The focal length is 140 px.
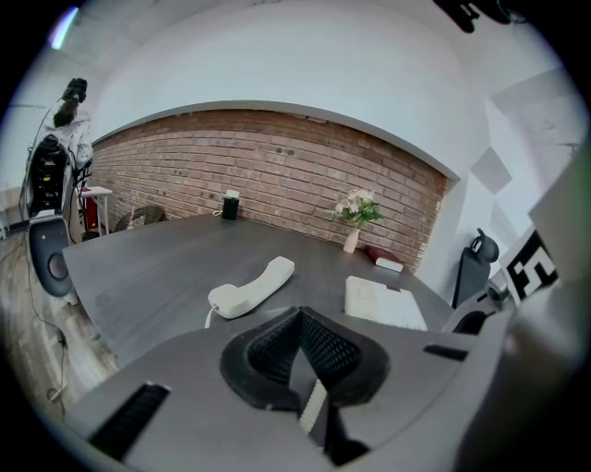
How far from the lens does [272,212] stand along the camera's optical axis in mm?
816

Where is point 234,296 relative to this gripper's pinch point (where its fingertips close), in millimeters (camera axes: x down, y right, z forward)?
(30, -97, 67)

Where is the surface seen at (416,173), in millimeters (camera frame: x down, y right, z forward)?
(-404, 753, 680)

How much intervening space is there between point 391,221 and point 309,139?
700mm

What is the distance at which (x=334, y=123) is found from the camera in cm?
65.9

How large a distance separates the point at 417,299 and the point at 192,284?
0.65 meters

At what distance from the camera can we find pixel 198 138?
73.0cm

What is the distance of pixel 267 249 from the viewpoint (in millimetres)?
480

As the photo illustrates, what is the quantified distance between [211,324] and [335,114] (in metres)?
0.90

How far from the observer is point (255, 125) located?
696 millimetres

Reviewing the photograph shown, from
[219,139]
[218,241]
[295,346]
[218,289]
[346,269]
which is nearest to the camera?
[295,346]

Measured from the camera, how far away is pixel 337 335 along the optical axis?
0.210ft

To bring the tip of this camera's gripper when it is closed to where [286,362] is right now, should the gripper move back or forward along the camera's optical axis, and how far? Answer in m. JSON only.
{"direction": "back", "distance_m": 0.033}

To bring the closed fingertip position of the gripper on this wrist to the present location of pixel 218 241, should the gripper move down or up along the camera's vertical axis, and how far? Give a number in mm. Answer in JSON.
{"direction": "up", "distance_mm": 37}

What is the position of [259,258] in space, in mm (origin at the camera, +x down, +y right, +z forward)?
(65, -112, 401)

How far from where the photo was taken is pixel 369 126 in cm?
55.4

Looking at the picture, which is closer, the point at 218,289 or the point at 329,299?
the point at 218,289

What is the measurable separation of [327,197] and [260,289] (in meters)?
0.67

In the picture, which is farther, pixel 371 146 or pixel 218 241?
pixel 371 146

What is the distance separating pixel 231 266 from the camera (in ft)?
1.04

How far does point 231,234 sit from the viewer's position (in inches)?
20.43

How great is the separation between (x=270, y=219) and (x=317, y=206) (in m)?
0.29

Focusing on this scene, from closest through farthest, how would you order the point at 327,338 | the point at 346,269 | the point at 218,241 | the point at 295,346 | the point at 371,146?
the point at 327,338 → the point at 295,346 → the point at 218,241 → the point at 346,269 → the point at 371,146

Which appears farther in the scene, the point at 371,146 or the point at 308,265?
the point at 371,146

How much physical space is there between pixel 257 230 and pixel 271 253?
0.25m

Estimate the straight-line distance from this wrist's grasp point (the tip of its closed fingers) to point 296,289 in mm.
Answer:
204

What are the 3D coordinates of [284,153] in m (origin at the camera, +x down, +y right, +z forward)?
(-0.484, -0.074, 0.729)
